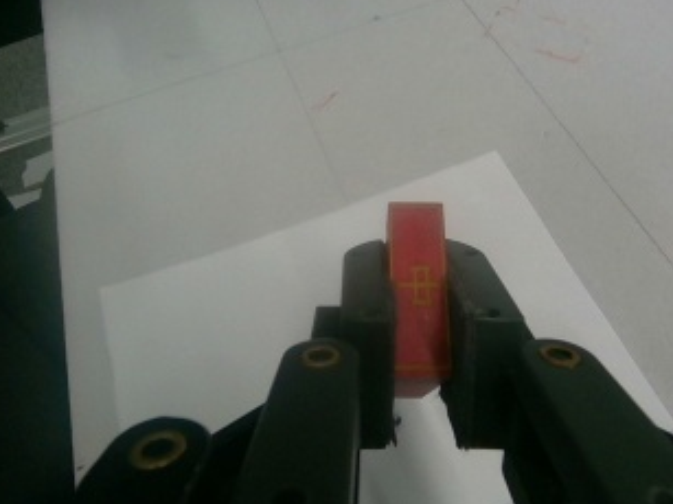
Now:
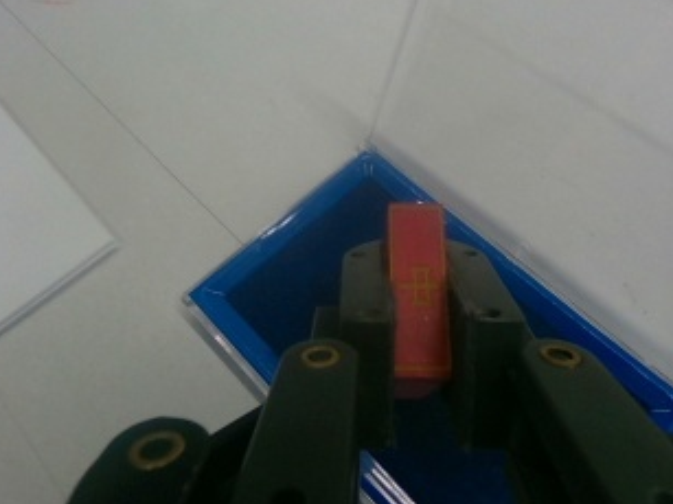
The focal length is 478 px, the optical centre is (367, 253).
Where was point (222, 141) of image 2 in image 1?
out of view
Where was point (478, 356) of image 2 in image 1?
on the gripper
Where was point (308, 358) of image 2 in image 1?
on the gripper
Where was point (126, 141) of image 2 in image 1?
[666, 275]
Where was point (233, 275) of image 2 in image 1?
out of view
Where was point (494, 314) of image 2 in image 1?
on the gripper
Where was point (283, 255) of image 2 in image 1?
out of view
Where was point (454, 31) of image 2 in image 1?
out of view
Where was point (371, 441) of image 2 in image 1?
on the gripper
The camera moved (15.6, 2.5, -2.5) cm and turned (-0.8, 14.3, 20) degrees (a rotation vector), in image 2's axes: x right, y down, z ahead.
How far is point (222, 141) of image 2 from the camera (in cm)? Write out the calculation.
Match in image 1: out of view, so can't triangulate
Depth ≈ 20.0 cm
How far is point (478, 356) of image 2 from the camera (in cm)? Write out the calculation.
Match in image 1: it moves with the camera, so can't triangulate
Depth ≈ 7.5 cm
